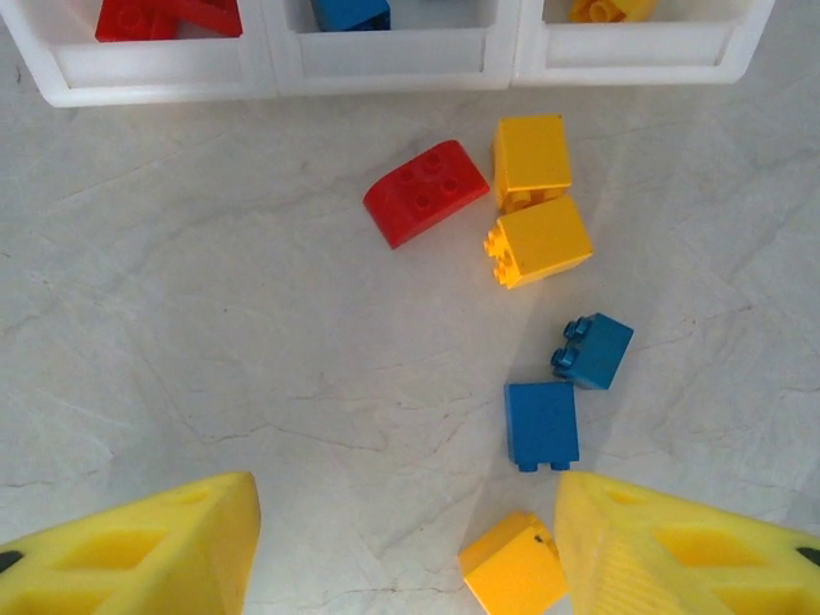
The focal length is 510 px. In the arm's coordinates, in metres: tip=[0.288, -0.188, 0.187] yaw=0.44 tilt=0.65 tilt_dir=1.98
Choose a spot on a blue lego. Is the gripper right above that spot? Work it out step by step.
Blue lego: at (542, 429)
Where the gripper would land: (397, 443)
Gap right in the picture ~ 0.071 m
Gap up in the picture ~ 0.007 m
Picture right, in the arm's axes = (cos(yaw), sin(yaw)) = (cos(0.44), sin(0.44)) = (0.905, 0.426)
Picture up, in the arm's axes = (-sin(yaw), cos(yaw)) = (-0.426, 0.905)
Move = gap right * picture right + gap up * picture up = 0.071 * (0.905, 0.426) + 0.007 * (-0.426, 0.905) = (0.061, 0.037) m
Goal = tip + move = (0.288, -0.188) + (0.061, 0.037) = (0.349, -0.151) m
Length of the move = sqrt(0.061**2 + 0.037**2) = 0.071 m
Lined up (within 0.02 m)? 0.071 >= 0.02, so no
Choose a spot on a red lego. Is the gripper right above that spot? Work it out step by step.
Red lego: at (431, 186)
Where the gripper would land: (397, 443)
Gap right in the picture ~ 0.018 m
Gap up in the picture ~ 0.130 m
Picture right, in the arm's axes = (cos(yaw), sin(yaw)) = (cos(0.44), sin(0.44)) = (0.905, 0.426)
Picture up, in the arm's axes = (-sin(yaw), cos(yaw)) = (-0.426, 0.905)
Move = gap right * picture right + gap up * picture up = 0.018 * (0.905, 0.426) + 0.130 * (-0.426, 0.905) = (-0.039, 0.125) m
Goal = tip + move = (0.288, -0.188) + (-0.039, 0.125) = (0.249, -0.063) m
Length of the move = sqrt((-0.039)**2 + 0.125**2) = 0.131 m
Lined up (within 0.02 m)? 0.131 >= 0.02, so no
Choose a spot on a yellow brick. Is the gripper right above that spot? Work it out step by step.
Yellow brick: at (536, 242)
Where the gripper would land: (397, 443)
Gap right in the picture ~ 0.067 m
Gap up in the picture ~ 0.096 m
Picture right, in the arm's axes = (cos(yaw), sin(yaw)) = (cos(0.44), sin(0.44)) = (0.905, 0.426)
Picture up, in the arm's axes = (-sin(yaw), cos(yaw)) = (-0.426, 0.905)
Move = gap right * picture right + gap up * picture up = 0.067 * (0.905, 0.426) + 0.096 * (-0.426, 0.905) = (0.020, 0.115) m
Goal = tip + move = (0.288, -0.188) + (0.020, 0.115) = (0.308, -0.073) m
Length of the move = sqrt(0.020**2 + 0.115**2) = 0.117 m
Lined up (within 0.02 m)? 0.117 >= 0.02, so no
